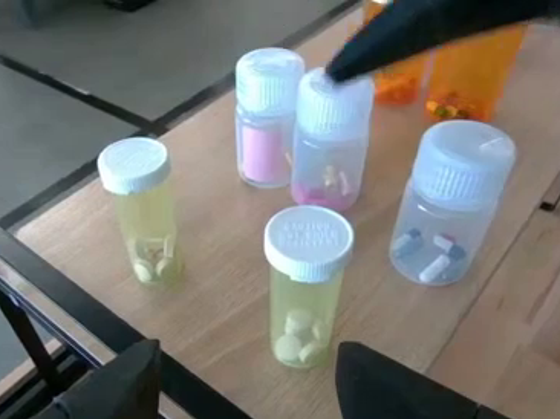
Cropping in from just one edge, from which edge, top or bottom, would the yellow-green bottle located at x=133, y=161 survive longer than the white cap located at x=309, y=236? bottom
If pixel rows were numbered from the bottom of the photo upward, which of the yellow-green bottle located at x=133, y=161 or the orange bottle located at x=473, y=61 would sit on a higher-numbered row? the orange bottle
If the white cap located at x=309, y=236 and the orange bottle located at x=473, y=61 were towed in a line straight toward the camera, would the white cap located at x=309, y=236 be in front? yes
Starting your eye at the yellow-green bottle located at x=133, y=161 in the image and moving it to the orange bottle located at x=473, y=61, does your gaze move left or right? right
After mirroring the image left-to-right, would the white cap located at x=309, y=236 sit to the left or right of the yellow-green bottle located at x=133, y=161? left
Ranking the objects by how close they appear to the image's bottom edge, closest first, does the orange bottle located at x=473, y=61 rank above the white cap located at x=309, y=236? no
